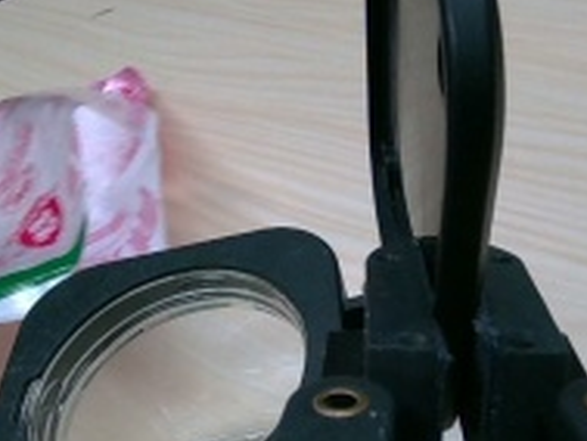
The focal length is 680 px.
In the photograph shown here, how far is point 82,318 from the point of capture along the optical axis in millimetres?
156

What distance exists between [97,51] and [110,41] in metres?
0.012

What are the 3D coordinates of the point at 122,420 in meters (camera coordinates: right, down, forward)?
(-0.057, 0.068, 0.234)

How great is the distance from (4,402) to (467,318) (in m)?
0.103

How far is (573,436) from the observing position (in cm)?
6.3

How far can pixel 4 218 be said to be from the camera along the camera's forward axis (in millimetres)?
246

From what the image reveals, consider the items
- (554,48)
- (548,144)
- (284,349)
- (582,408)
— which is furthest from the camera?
(554,48)

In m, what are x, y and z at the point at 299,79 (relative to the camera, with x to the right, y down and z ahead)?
(0.005, -0.077, 0.374)

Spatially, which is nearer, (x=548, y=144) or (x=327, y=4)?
(x=548, y=144)

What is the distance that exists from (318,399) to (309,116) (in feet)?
0.931

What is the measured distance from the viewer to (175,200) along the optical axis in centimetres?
31.8

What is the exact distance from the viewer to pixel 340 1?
436 mm

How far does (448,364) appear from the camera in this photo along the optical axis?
0.077 meters

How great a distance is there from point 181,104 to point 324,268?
0.260 m

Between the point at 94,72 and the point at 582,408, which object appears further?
the point at 94,72

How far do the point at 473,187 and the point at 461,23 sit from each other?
18 mm

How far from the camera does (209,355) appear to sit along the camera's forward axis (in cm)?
24.5

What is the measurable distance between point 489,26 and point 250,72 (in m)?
0.331

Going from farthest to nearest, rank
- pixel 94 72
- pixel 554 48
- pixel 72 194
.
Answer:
pixel 94 72
pixel 554 48
pixel 72 194

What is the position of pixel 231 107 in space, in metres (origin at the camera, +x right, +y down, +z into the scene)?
(-0.031, -0.060, 0.369)

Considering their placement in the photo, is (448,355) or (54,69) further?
(54,69)

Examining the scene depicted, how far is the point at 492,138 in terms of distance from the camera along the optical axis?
0.071m

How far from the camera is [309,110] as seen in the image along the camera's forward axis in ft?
1.146
